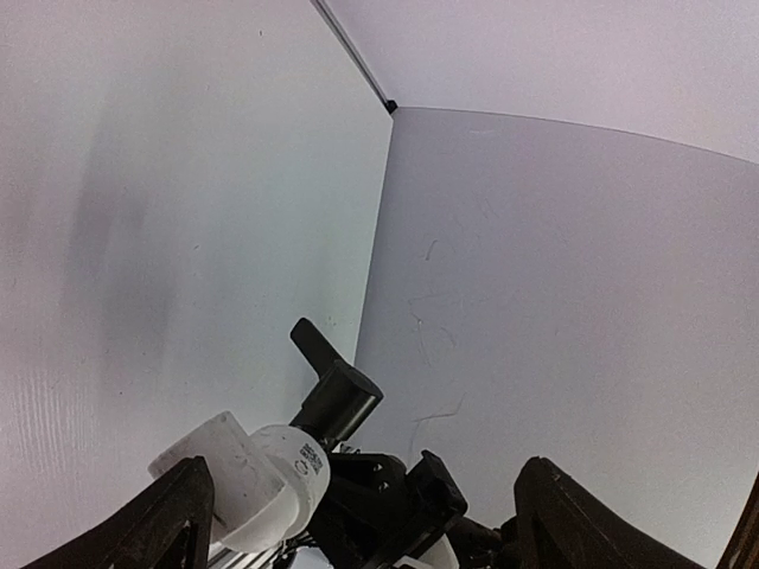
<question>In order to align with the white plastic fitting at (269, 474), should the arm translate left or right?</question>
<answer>left</answer>
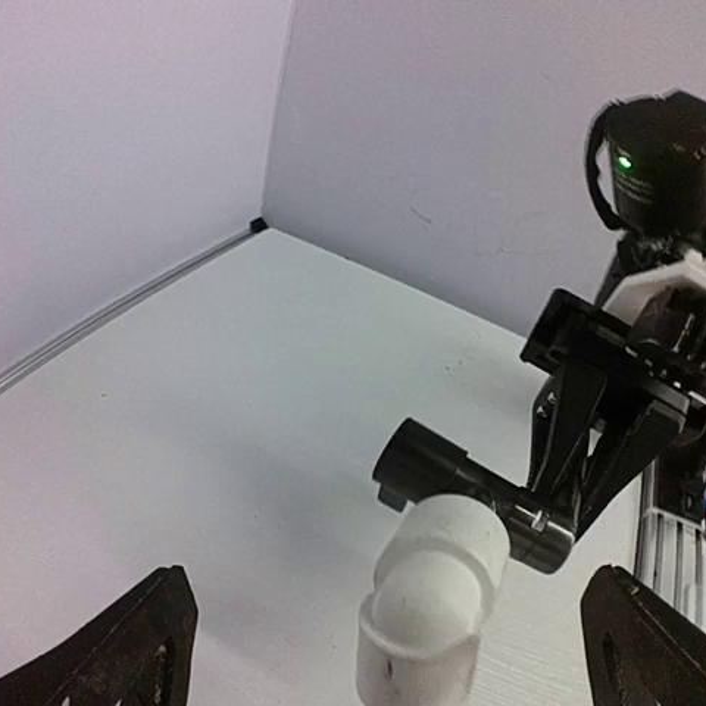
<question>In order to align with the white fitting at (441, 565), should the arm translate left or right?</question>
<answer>right</answer>
